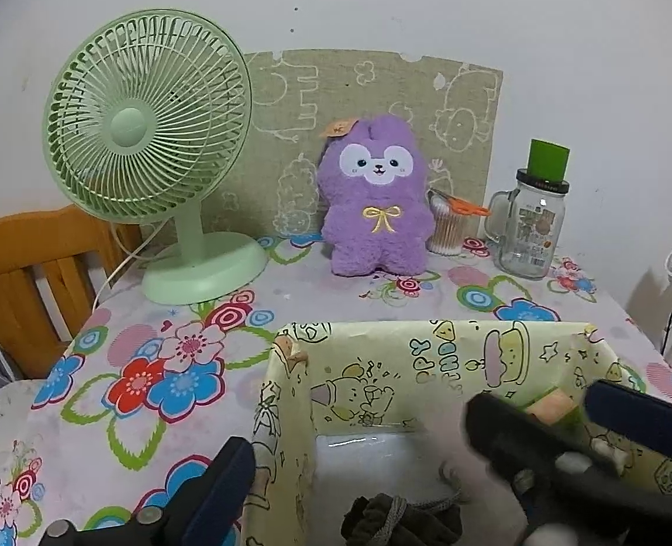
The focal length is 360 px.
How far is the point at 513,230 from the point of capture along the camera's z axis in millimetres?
429

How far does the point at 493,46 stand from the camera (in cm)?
42.3

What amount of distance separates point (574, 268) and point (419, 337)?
17.46 inches

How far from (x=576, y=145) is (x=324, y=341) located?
0.569m

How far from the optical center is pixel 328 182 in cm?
44.5

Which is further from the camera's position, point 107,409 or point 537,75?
point 537,75

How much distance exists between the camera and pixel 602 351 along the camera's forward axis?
0.167 meters

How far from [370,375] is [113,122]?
0.296 metres

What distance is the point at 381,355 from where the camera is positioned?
0.187 m

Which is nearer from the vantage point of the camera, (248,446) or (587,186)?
(248,446)

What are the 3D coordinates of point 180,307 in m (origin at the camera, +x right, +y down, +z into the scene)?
(-0.181, 0.033, 0.390)

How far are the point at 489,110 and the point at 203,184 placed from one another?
1.348ft

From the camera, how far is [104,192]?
0.953 feet

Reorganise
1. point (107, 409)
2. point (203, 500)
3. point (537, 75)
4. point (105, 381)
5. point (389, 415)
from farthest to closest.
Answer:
point (537, 75) > point (105, 381) > point (107, 409) > point (389, 415) > point (203, 500)

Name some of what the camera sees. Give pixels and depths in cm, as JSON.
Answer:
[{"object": "green desk fan", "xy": [150, 129], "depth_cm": 26.7}, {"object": "dark drawstring pouch", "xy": [407, 538], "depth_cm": 12.7}, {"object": "cotton-swab cup", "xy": [448, 228], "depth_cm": 47.6}, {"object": "green cap", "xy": [549, 162], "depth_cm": 37.6}, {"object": "pink-and-green sponge", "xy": [550, 407], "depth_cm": 17.3}, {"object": "yellow cartoon-print box", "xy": [378, 357], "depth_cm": 18.8}]

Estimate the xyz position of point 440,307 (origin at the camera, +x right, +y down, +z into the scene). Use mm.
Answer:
(113, 36, 378)

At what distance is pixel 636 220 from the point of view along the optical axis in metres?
0.539

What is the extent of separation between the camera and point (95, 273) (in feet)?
1.844
